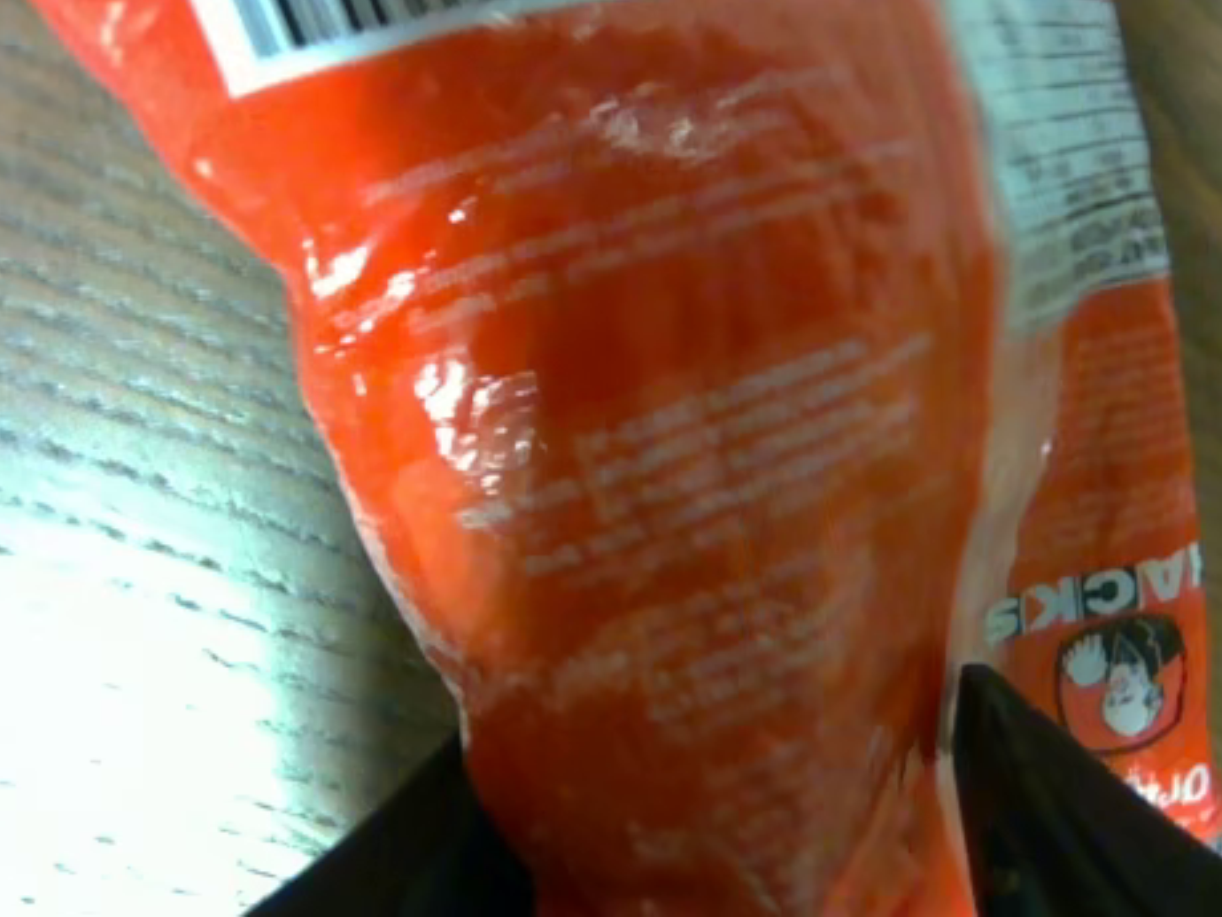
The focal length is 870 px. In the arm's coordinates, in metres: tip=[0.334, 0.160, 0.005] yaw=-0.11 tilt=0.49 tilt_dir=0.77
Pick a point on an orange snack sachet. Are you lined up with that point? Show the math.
Orange snack sachet: at (699, 216)
Going straight down, the gripper lands at: (729, 751)
Offset right in the image ~ -0.010 m
Offset up in the image ~ 0.053 m
Image right, in the arm's axes = (cos(yaw), sin(yaw)) = (cos(-0.11), sin(-0.11)) = (0.994, -0.110)
Image up, in the arm's axes = (-sin(yaw), cos(yaw)) = (0.110, 0.994)
Move = offset right * image right + offset up * image up = -0.010 * (0.994, -0.110) + 0.053 * (0.110, 0.994) = (-0.004, 0.054) m
Target = tip + move = (0.334, 0.160) + (-0.004, 0.054) = (0.330, 0.214) m
Length of the move = sqrt((-0.004)**2 + 0.054**2) = 0.054 m
Lined up (within 0.02 m)? 0.054 >= 0.02, so no
